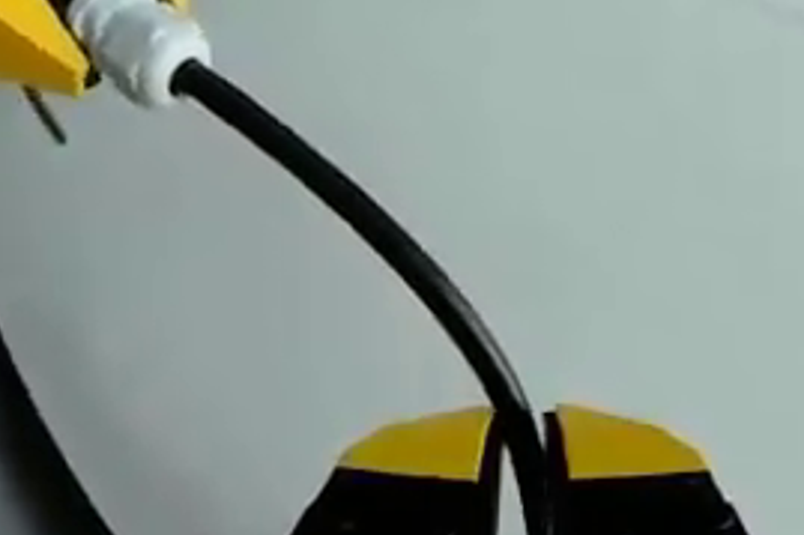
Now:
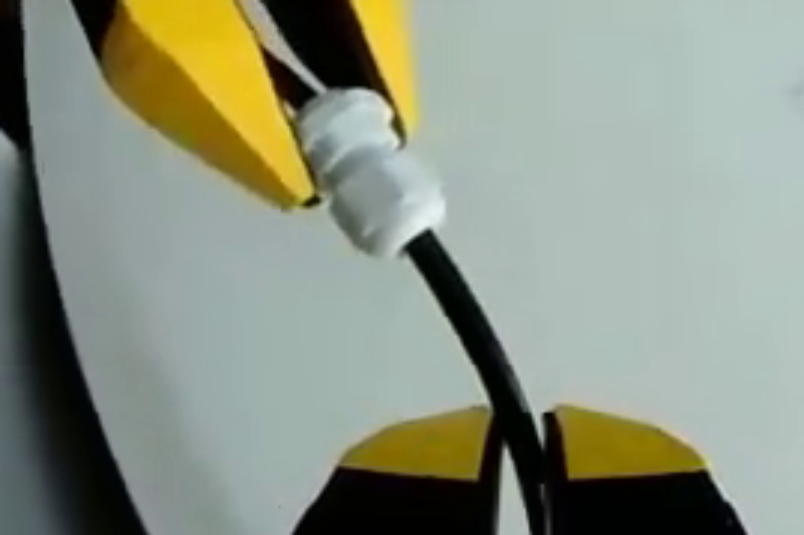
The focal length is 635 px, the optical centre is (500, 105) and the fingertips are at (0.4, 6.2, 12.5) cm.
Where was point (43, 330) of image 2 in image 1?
out of view
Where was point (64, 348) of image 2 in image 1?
[16, 389]
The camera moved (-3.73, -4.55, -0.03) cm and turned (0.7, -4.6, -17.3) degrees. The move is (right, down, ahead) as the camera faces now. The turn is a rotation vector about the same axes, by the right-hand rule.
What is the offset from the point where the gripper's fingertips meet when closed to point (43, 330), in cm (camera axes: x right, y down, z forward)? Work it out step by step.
Same point in image 1: out of view, so can't triangulate
Depth by eye ≈ 23.1 cm
Right of the camera ≈ -21.8 cm
Down from the camera ≈ 10.7 cm
Offset = (right, down, depth) − fingertips = (-21.8, 10.7, 23.1) − (0.4, 6.2, 12.5) = (-22.2, 4.5, 10.6) cm
Between the fingers? no
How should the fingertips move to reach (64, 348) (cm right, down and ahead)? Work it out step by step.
Same point in image 1: (16, 389)
Lens distortion: too large to triangulate
Depth by eye ≈ 22.9 cm
Right of the camera ≈ -20.4 cm
Down from the camera ≈ 11.3 cm
Offset = (right, down, depth) − fingertips = (-20.4, 11.3, 22.9) − (0.4, 6.2, 12.5) = (-20.8, 5.1, 10.4) cm
Between the fingers? no
